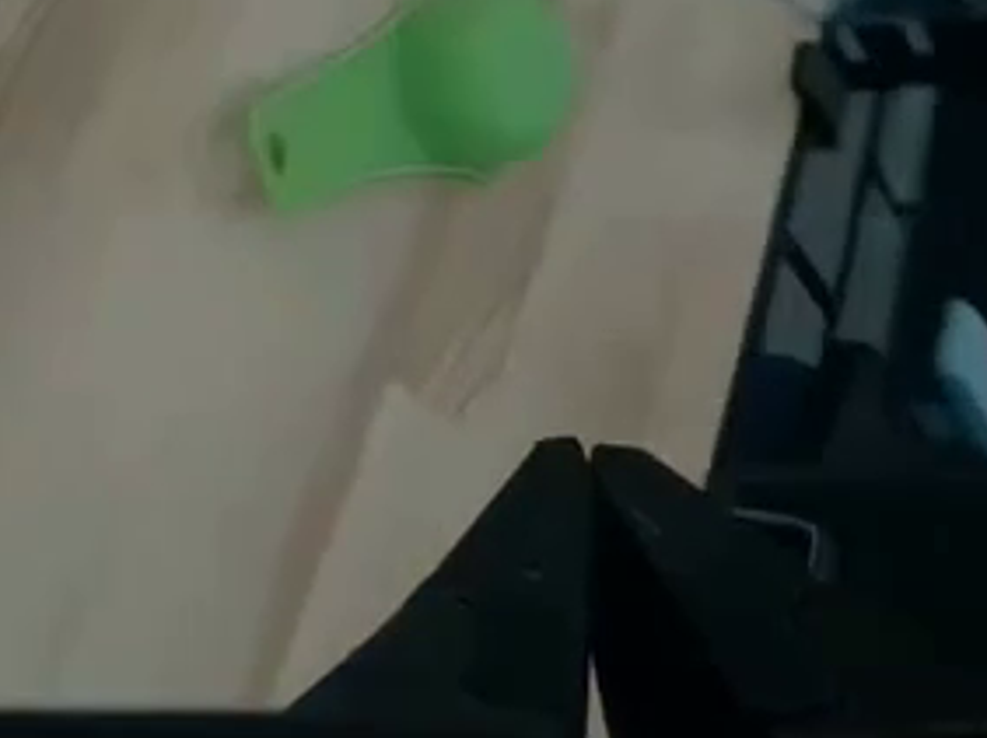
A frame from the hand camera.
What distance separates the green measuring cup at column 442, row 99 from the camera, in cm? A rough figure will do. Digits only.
33
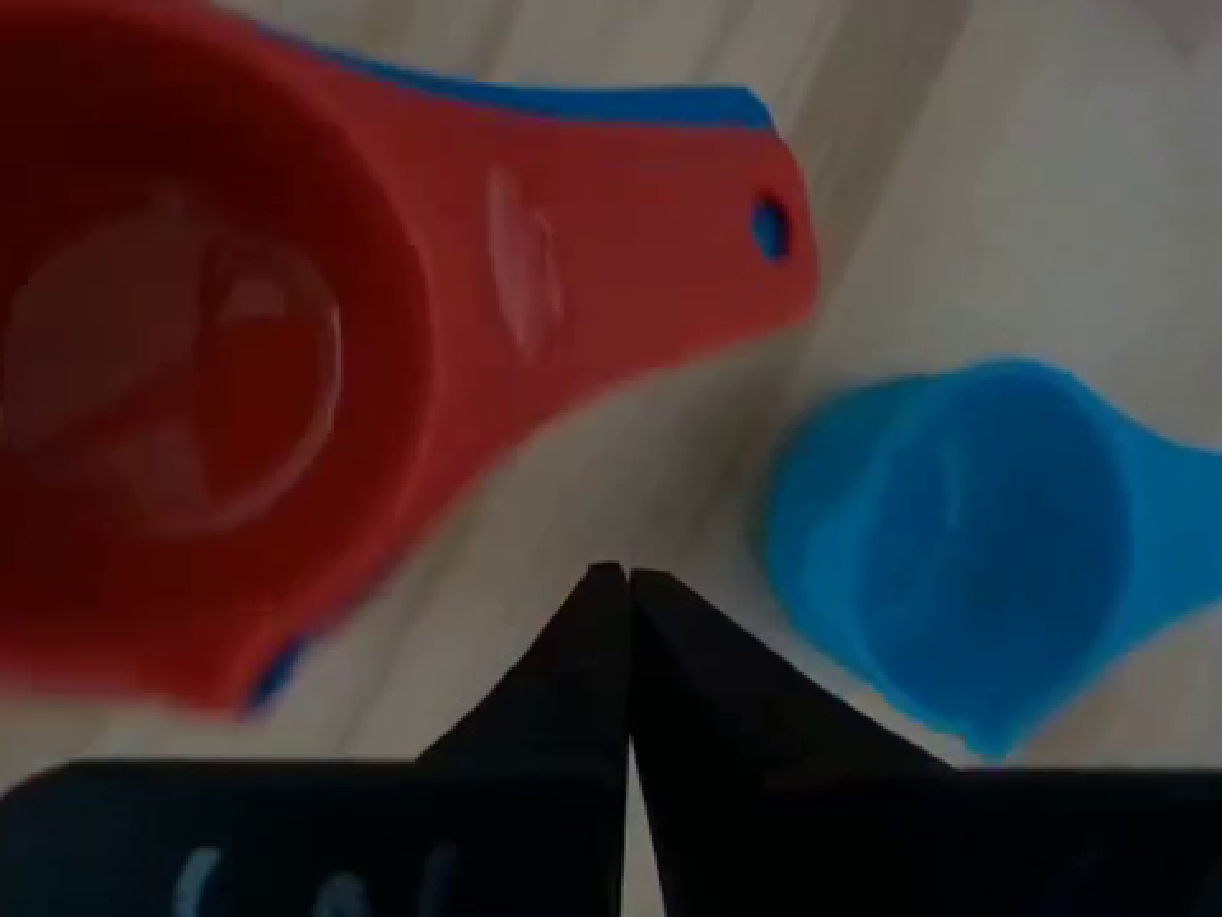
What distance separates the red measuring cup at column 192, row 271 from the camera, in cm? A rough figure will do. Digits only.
13
